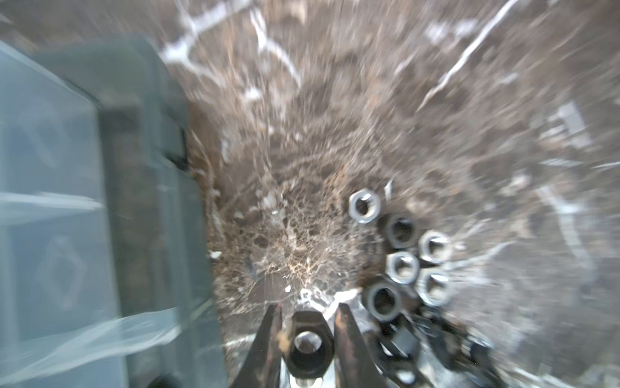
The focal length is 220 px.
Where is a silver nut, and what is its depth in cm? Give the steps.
Location: (401, 262)
Edges: (385, 266), (419, 268)
Span in pixels = sqrt((419 - 385)^2 + (268 - 266)^2) = 34 px
Actual span: about 2.4 cm
Depth = focal length * actual span / span in pixels = 220 * 2.4 / 34 = 15.5 cm
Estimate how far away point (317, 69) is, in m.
0.177
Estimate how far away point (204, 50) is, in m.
0.174
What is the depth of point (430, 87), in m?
0.181
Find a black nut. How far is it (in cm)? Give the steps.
Location: (399, 233)
Edges: (382, 234), (415, 227)
Span in pixels = sqrt((415 - 382)^2 + (234 - 227)^2) = 34 px
Actual span: about 2.5 cm
Depth = focal length * actual span / span in pixels = 220 * 2.5 / 34 = 16.2 cm
